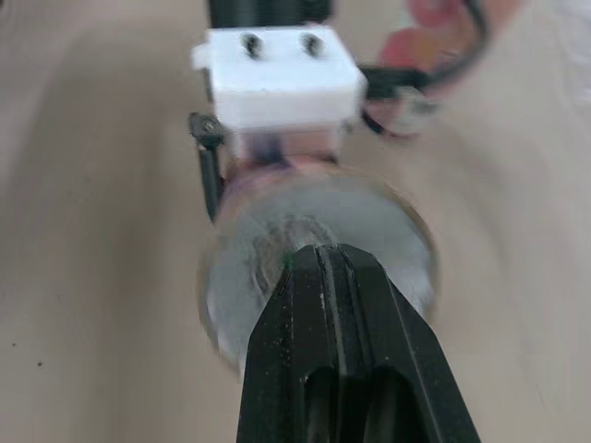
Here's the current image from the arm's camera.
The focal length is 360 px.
Need depth of pixel <331, 117> from the camera.
[A] 7.5 centimeters [B] 12.0 centimeters
[B]
Need depth of pixel <406, 219> from the camera.
[A] 16.4 centimeters [B] 10.5 centimeters [C] 6.8 centimeters
[B]
Need depth of pixel <271, 353> from the camera.
[A] 6.1 centimeters [B] 9.3 centimeters
[A]
Need depth of pixel <280, 61> from the camera.
[A] 11.7 centimeters [B] 7.1 centimeters [C] 19.4 centimeters
[A]
Need depth of pixel <498, 293> from the camera.
[A] 17.6 centimeters [B] 12.5 centimeters [C] 24.9 centimeters
[C]
Need depth of pixel <274, 85> from the camera.
[A] 11.1 centimeters [B] 20.0 centimeters [C] 65.4 centimeters [D] 36.2 centimeters
[A]
